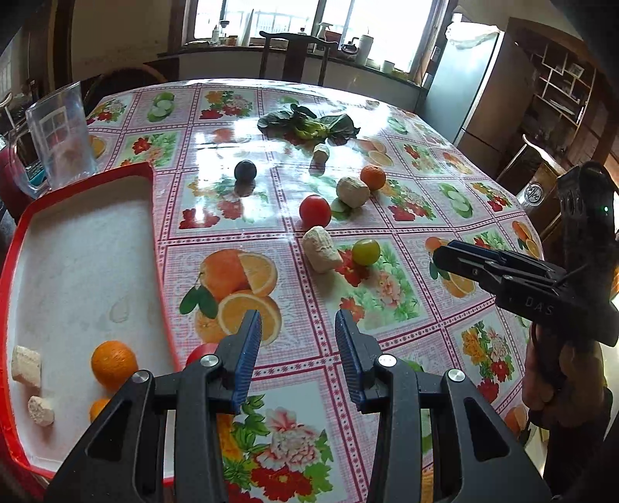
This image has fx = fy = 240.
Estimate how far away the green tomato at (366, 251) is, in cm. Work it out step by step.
Real span: about 2.5 cm
Opposite edges: (366, 238), (366, 265)
Span in the image = 265 - 238 = 27 px
Depth = focal length * real span / span in the image = 240 * 2.5 / 27 = 22.2 cm
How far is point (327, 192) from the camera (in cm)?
28.6
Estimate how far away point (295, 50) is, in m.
1.019
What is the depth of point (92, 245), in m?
0.174
